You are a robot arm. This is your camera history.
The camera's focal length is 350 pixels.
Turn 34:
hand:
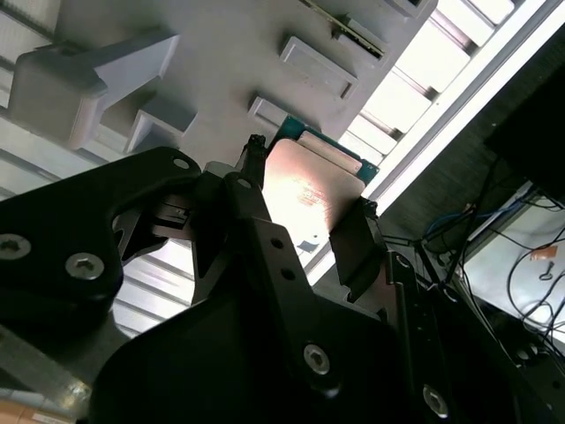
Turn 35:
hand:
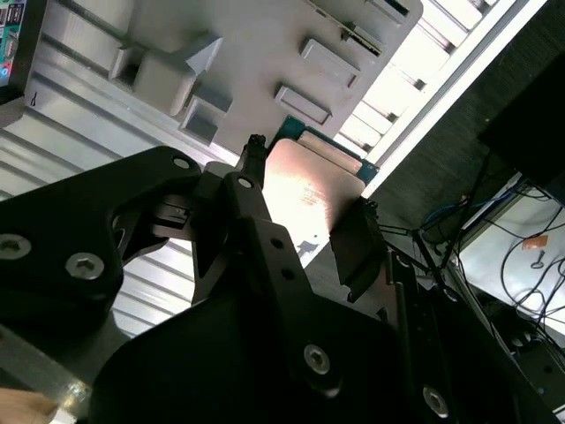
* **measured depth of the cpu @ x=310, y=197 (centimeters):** 14.6
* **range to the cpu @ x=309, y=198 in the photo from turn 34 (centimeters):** 15.1
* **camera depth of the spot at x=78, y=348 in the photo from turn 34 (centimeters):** 5.9
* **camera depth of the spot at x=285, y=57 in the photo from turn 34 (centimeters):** 24.1
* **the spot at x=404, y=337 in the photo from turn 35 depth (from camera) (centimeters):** 7.9
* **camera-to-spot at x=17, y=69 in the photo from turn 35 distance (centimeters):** 31.8
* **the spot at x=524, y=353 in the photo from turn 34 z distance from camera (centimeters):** 163.8
